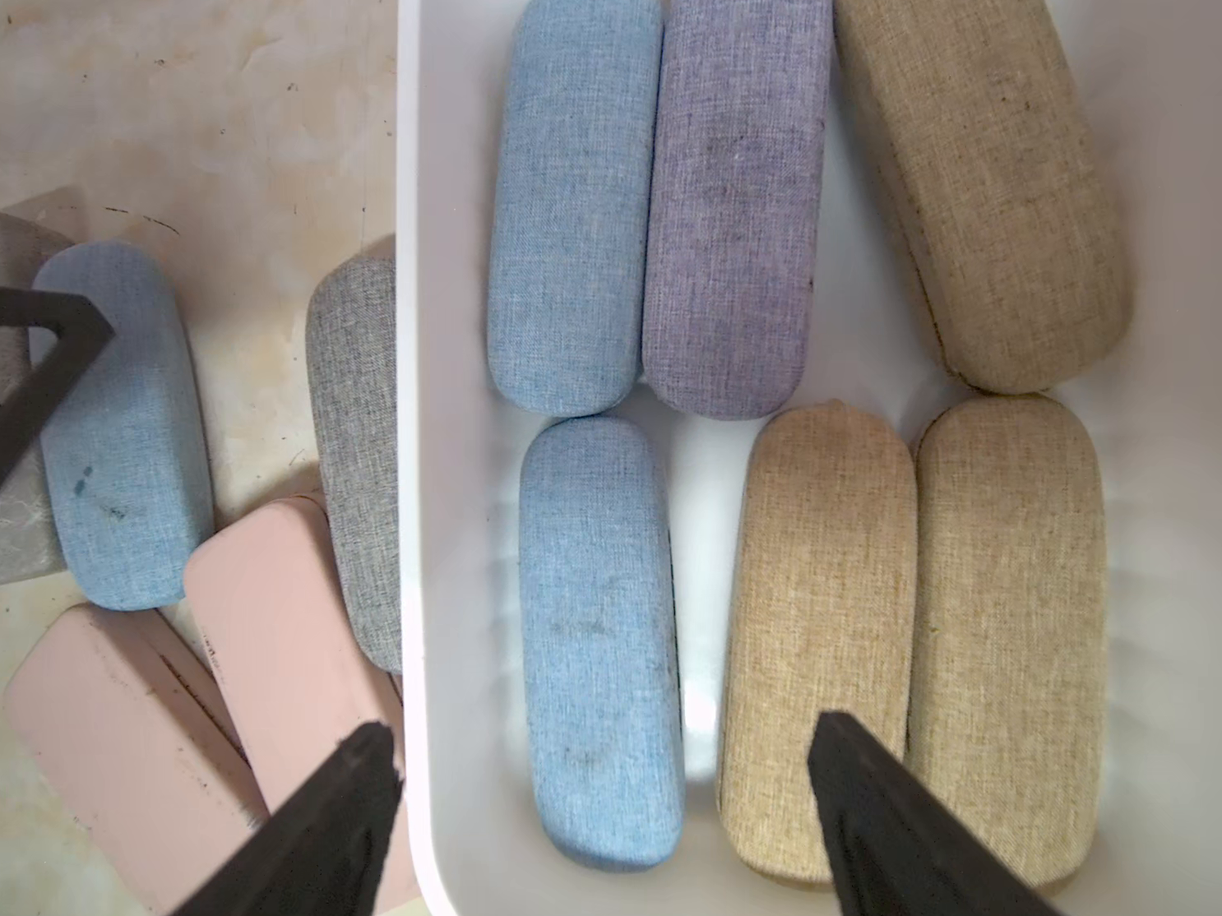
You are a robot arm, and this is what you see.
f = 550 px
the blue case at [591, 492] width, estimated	5.8 cm
